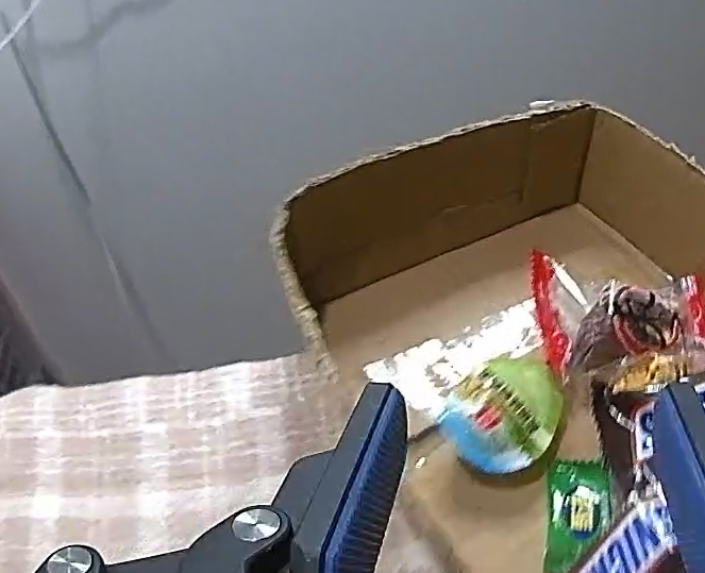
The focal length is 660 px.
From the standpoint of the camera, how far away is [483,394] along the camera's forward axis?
0.724 feet

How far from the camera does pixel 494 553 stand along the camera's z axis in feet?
0.665

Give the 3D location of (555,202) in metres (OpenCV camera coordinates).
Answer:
(0.099, -0.041, 0.307)

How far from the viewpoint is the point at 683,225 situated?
25.3cm

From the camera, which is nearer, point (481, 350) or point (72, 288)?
point (481, 350)

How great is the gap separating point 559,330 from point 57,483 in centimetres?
20.5

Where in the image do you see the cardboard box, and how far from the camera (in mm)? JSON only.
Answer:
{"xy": [437, 203], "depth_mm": 279}

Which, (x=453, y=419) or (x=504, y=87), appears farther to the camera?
(x=504, y=87)

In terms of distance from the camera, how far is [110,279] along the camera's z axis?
732mm

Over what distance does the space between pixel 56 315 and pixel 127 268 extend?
135 millimetres

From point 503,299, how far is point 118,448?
173mm

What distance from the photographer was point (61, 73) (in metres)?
0.552

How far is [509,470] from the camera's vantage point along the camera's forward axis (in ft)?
0.676

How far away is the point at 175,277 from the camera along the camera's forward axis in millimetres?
742

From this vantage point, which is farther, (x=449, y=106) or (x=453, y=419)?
(x=449, y=106)

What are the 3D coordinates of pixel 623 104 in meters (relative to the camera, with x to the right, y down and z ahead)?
(0.287, -0.197, 0.640)

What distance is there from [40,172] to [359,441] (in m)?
0.632

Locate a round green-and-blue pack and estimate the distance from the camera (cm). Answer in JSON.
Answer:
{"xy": [504, 421], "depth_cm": 21.4}

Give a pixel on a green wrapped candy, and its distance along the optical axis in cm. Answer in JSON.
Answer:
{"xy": [576, 506], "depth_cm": 20.4}

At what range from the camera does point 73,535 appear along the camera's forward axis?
22.0 cm
